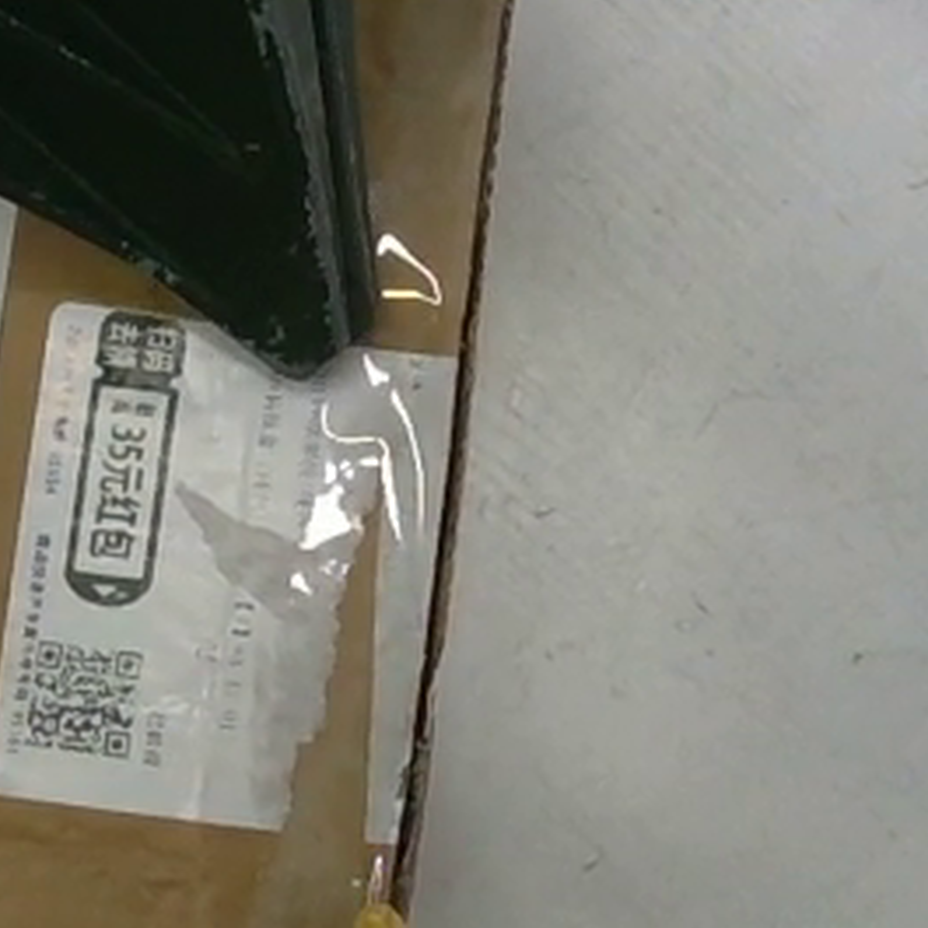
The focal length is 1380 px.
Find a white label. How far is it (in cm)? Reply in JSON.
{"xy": [208, 492], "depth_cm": 20.0}
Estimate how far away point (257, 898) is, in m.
0.198
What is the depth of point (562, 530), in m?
0.275
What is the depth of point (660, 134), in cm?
27.6
